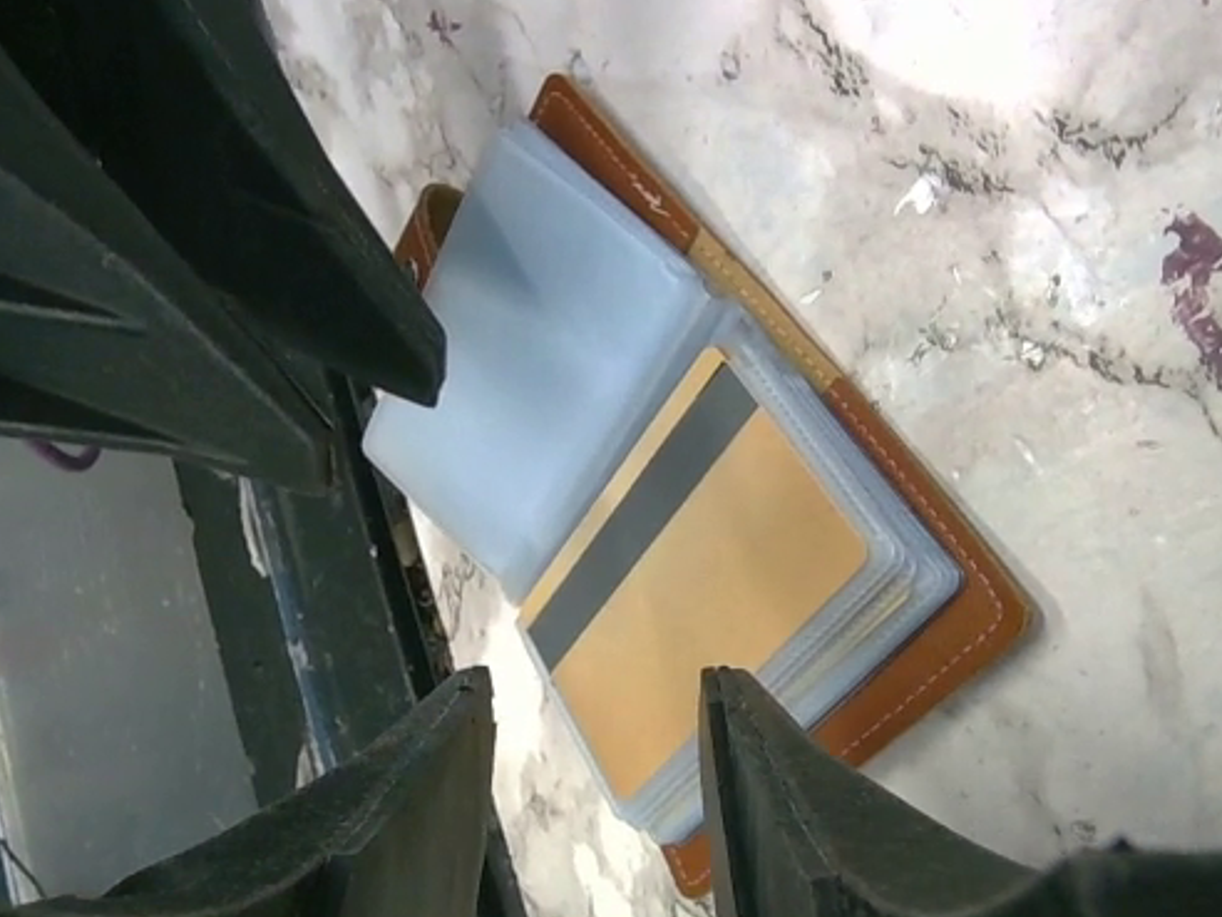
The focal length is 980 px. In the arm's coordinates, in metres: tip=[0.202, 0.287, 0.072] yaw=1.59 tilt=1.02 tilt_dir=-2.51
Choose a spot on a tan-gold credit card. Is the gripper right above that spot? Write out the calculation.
Tan-gold credit card: at (716, 542)
Spot straight below the gripper: (775, 649)
Gap right in the picture ~ -0.014 m
Gap up in the picture ~ 0.020 m
Picture right, in the arm's axes = (cos(yaw), sin(yaw)) = (cos(1.59), sin(1.59)) = (-0.019, 1.000)
Picture up, in the arm's axes = (-sin(yaw), cos(yaw)) = (-1.000, -0.019)
Move = gap right * picture right + gap up * picture up = -0.014 * (-0.019, 1.000) + 0.020 * (-1.000, -0.019) = (-0.020, -0.014) m
Target = tip + move = (0.202, 0.287) + (-0.020, -0.014) = (0.182, 0.273) m
Length of the move = sqrt((-0.020)**2 + (-0.014)**2) = 0.024 m
Lined up (within 0.02 m)? 0.024 >= 0.02, so no
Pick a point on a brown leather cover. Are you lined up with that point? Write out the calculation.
Brown leather cover: at (987, 617)
Spot straight below the gripper: (775, 649)
Gap right in the picture ~ 0.037 m
Gap up in the picture ~ 0.009 m
Picture right, in the arm's axes = (cos(yaw), sin(yaw)) = (cos(1.59), sin(1.59)) = (-0.019, 1.000)
Picture up, in the arm's axes = (-sin(yaw), cos(yaw)) = (-1.000, -0.019)
Move = gap right * picture right + gap up * picture up = 0.037 * (-0.019, 1.000) + 0.009 * (-1.000, -0.019) = (-0.010, 0.037) m
Target = tip + move = (0.202, 0.287) + (-0.010, 0.037) = (0.192, 0.324) m
Length of the move = sqrt((-0.010)**2 + 0.037**2) = 0.038 m
Lined up (within 0.02 m)? 0.038 >= 0.02, so no
